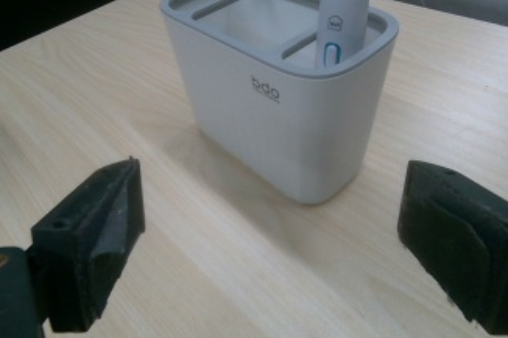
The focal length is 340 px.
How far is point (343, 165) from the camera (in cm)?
22.1
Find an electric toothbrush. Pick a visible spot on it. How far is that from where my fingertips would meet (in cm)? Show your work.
Where the fingertips would meet: pixel (266, 173), depth ≈ 11.2 cm
Electric toothbrush: pixel (337, 14), depth ≈ 15.7 cm
Ahead = object depth - fingertip depth = 15.7 - 11.2 = 4.5 cm
Right of the fingertips ≈ 3.7 cm
Down from the fingertips ≈ -7.1 cm
Total distance = √(ahead² + right² + down²) = √(4.5² + 3.7² + (-7.1)²) = 9.2 cm
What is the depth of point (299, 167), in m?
0.209
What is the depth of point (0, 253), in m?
0.063
